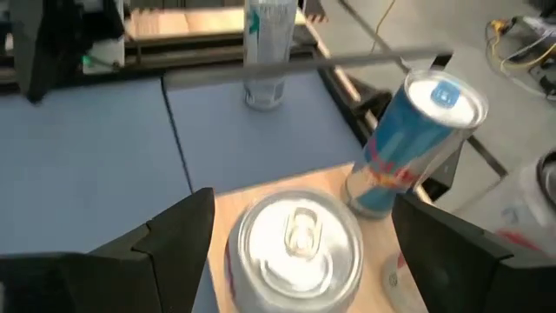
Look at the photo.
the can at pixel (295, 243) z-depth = 12.0 centimeters.
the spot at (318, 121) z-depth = 39.7 centimeters.
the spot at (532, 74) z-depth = 213.0 centimeters.
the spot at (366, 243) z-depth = 25.2 centimeters.
